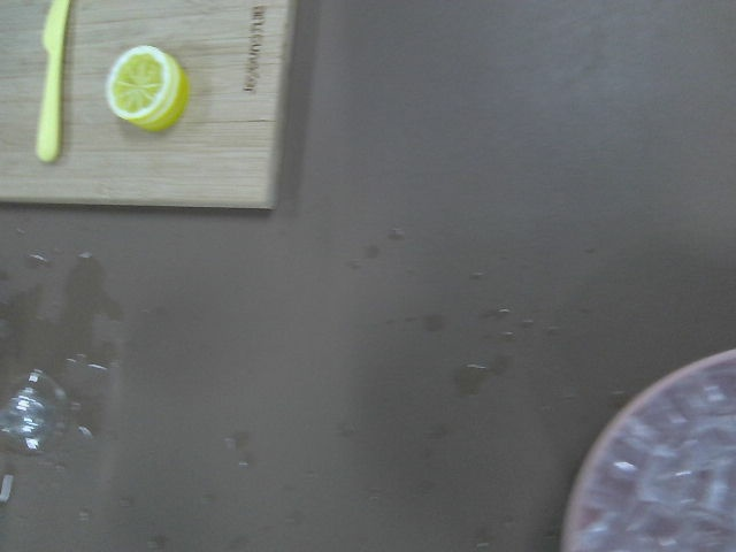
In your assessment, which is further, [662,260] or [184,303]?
[184,303]

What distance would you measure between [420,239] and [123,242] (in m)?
0.246

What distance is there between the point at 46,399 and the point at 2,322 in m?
0.082

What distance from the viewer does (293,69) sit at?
1.365 ft

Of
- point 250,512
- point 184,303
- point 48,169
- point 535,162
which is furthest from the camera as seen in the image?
point 48,169

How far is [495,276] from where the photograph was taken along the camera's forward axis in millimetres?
362

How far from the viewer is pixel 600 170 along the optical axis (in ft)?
1.156

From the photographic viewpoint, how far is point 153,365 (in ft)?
1.375

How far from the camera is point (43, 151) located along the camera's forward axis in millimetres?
445

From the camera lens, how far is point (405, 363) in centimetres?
37.1

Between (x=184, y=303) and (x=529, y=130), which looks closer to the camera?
(x=529, y=130)

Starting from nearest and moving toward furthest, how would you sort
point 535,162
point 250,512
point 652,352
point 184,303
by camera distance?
point 652,352, point 535,162, point 250,512, point 184,303

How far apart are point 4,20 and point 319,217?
35.3 cm

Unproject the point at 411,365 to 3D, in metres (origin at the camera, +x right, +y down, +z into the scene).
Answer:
(0.029, 0.063, 0.371)

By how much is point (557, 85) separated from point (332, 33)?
0.567ft

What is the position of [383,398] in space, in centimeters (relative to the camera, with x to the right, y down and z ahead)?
(1.0, 8.7, 37.3)

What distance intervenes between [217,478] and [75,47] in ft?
1.233

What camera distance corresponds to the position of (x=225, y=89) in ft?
1.357

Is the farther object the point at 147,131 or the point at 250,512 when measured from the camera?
the point at 147,131

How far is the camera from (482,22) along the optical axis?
0.382 meters

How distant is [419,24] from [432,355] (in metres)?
0.242

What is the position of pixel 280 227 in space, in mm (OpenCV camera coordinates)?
(-68, -36, 405)

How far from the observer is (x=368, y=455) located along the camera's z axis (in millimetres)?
371
